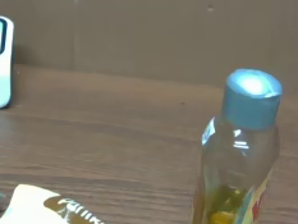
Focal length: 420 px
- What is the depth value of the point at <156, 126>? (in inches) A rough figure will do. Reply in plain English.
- The depth is 20 in.
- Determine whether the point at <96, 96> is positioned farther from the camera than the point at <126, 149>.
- yes
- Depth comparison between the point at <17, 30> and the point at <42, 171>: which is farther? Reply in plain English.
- The point at <17, 30>, it's more distant.
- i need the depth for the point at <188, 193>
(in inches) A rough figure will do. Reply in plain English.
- About 16 in.
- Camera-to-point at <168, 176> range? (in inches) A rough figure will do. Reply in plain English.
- I'd estimate 17 in.
